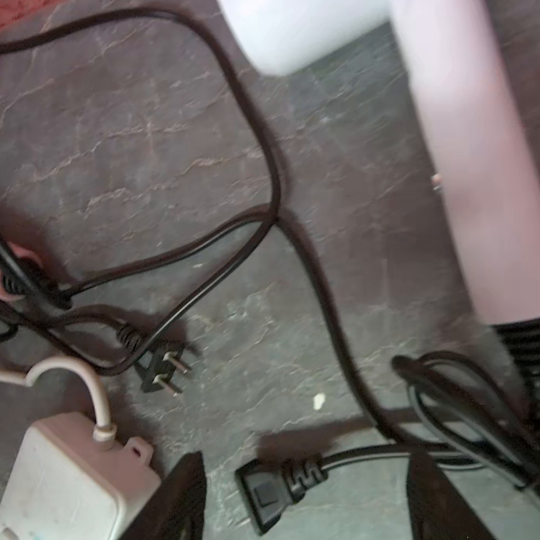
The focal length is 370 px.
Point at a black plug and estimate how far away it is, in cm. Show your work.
Location: (272, 485)
Edges: (257, 459), (296, 503)
Size in pixels = √((296 − 257)² + (503 − 459)²) = 59 px
True size ≈ 2.6 cm
Depth = focal length × true size / size in pixels = 370 × 2.6 / 59 = 16.3 cm
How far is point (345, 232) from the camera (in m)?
0.18
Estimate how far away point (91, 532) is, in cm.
18.0
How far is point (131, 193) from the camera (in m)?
0.24
